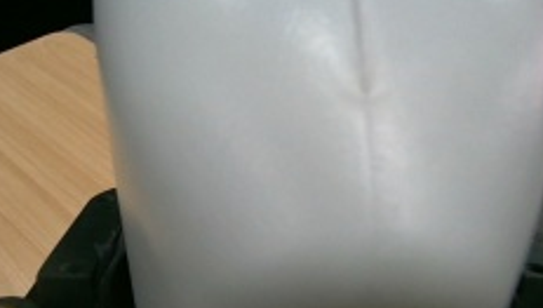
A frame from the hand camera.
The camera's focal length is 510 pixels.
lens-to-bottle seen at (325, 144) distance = 5.4 cm.
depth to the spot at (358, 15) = 5.6 cm.
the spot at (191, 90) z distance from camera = 5.5 cm.
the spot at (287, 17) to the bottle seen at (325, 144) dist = 1.4 cm.
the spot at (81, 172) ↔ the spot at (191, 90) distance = 37.3 cm.
